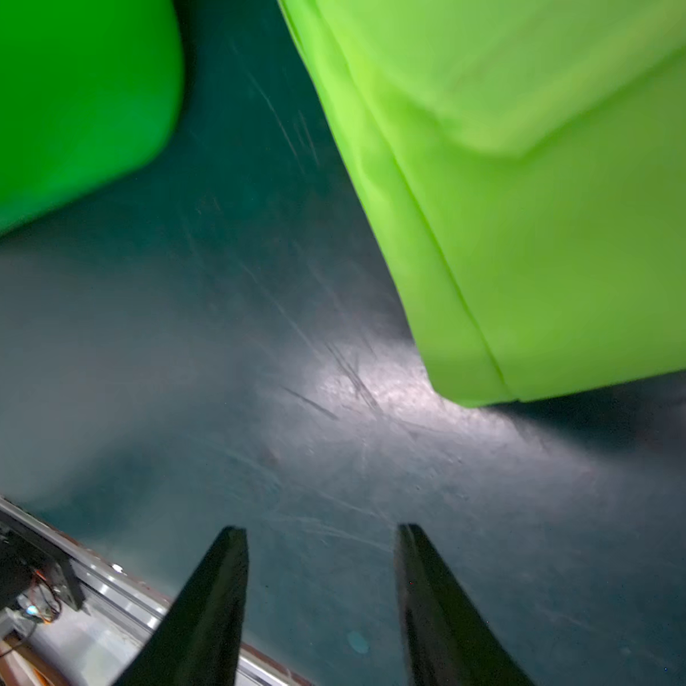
Q: Under 5 inches from my fingertips to the lime frog raincoat at x=609, y=207? True or false?
A: True.
